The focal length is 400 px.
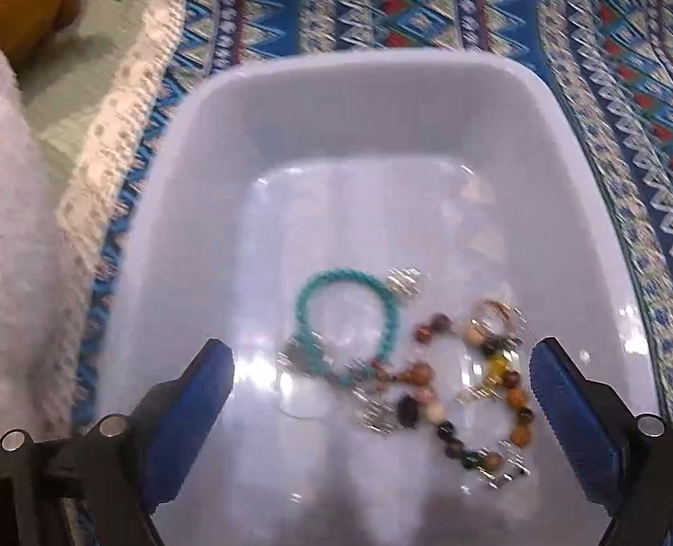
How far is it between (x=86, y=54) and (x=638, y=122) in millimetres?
449

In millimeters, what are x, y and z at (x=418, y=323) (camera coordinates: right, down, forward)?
(42, 26, 203)

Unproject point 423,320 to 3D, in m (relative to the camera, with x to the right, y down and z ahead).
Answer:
(0.045, 0.025, 0.204)

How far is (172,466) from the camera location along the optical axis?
0.075 meters

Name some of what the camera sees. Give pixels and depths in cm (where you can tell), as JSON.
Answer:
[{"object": "teal bracelet", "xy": [346, 316]}, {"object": "brown bead bracelet", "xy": [463, 407]}, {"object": "tub", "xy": [378, 109], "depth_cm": 22.2}]

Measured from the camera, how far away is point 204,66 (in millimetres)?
272

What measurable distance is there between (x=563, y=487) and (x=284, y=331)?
160mm

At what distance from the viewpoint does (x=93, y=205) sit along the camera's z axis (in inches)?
7.93

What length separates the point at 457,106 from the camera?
213 mm

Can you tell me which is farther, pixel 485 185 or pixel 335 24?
pixel 335 24

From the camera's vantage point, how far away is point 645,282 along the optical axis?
18.6 cm

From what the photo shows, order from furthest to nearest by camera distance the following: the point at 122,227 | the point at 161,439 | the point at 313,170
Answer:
the point at 313,170, the point at 122,227, the point at 161,439

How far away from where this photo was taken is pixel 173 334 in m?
0.169

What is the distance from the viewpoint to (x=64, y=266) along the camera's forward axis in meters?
0.182

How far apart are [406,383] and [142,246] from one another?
13.8 centimetres

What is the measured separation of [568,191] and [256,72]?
7.01 inches

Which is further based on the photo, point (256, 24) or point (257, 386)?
point (256, 24)

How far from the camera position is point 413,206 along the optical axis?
0.769ft
